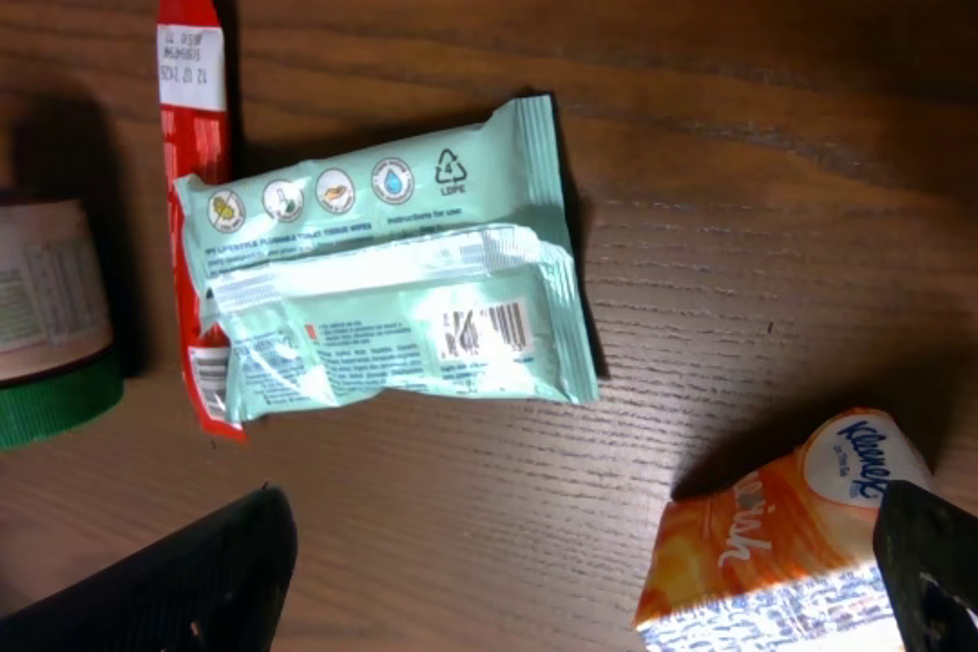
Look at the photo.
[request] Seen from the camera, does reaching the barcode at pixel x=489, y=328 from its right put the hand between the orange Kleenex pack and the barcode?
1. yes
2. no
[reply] 1
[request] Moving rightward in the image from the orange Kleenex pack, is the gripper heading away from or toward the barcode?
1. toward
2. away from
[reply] 2
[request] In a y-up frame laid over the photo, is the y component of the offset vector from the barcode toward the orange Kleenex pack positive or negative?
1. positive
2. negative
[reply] 2
